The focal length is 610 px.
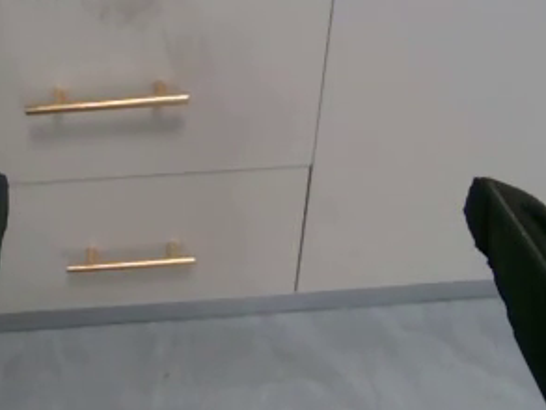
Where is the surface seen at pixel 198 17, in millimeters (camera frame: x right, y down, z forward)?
(-66, -164, 529)

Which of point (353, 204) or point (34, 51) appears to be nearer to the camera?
point (34, 51)

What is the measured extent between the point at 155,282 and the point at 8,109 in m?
0.312

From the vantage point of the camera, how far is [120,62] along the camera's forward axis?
1.785 ft

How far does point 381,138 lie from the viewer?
0.671 m

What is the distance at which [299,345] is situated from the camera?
84.4 cm

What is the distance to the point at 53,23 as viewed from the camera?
1.657 feet

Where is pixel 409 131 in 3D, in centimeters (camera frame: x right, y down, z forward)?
(14.2, -7.8, 67.0)

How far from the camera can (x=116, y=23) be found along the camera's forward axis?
0.517 metres

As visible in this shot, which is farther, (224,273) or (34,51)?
(224,273)

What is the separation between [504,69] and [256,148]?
0.839 ft

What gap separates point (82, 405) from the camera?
75.2cm

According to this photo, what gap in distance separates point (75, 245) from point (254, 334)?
28.6cm

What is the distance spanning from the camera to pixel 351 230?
770 millimetres

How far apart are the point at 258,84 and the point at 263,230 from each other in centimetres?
20.9

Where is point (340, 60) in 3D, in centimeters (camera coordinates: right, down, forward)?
(6.2, -13.7, 59.0)

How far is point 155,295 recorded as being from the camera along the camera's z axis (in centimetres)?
79.2

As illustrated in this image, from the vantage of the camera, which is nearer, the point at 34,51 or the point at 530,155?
the point at 34,51

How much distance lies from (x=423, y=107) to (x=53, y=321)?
0.545m

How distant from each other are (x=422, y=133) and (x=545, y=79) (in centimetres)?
12.8

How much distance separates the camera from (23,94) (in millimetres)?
546
